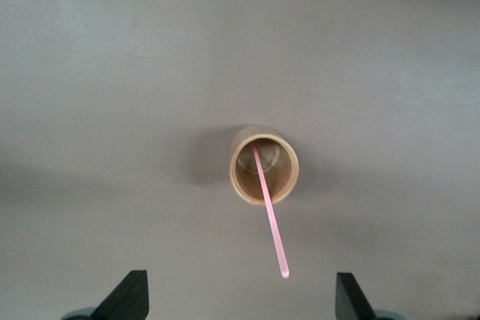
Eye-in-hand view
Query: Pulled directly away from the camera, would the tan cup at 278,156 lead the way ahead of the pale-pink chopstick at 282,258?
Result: yes
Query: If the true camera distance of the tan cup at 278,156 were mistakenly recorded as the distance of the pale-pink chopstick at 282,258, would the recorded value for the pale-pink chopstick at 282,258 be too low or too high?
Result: too high
